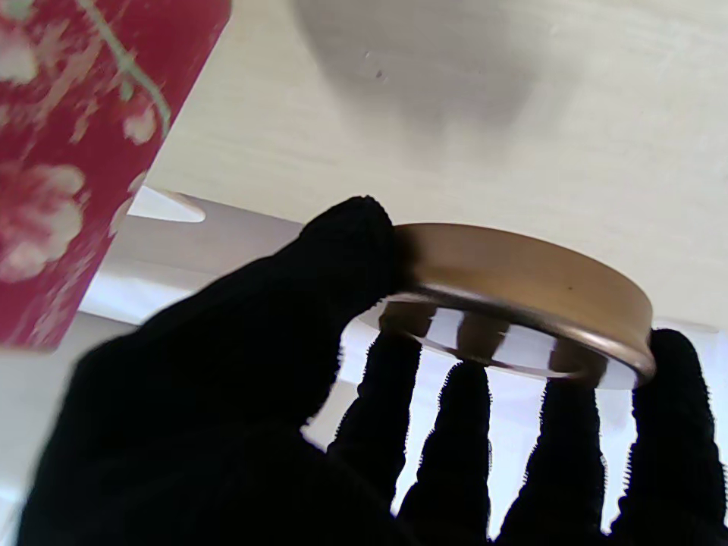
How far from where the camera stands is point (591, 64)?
16.6cm

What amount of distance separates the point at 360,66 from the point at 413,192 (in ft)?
0.407

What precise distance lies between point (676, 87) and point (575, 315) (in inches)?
5.53

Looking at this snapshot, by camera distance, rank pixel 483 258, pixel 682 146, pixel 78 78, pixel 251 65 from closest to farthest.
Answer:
pixel 483 258 → pixel 78 78 → pixel 682 146 → pixel 251 65

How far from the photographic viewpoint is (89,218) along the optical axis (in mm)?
162

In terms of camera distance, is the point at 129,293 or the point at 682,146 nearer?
the point at 682,146

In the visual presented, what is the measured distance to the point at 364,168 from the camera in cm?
31.2

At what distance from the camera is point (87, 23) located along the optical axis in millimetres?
144

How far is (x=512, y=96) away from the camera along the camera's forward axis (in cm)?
19.7

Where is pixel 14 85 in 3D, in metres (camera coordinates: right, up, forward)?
(-0.103, 0.055, 0.131)

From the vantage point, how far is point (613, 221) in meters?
0.267

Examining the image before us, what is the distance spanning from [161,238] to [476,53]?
52.2cm

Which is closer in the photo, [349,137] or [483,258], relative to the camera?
[483,258]

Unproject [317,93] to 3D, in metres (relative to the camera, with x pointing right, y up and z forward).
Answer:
(-0.027, 0.106, 0.248)

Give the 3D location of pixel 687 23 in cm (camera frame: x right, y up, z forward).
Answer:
(11.5, 8.9, 13.6)

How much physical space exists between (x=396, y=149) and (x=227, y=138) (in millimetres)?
146

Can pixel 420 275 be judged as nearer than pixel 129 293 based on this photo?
Yes

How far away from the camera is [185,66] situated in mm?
186

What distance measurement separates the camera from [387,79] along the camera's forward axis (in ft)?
0.707

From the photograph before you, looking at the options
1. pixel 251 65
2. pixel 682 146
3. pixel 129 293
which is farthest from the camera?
pixel 129 293

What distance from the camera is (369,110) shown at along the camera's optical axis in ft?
0.805

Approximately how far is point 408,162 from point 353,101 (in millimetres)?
61

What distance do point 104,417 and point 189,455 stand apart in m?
0.012
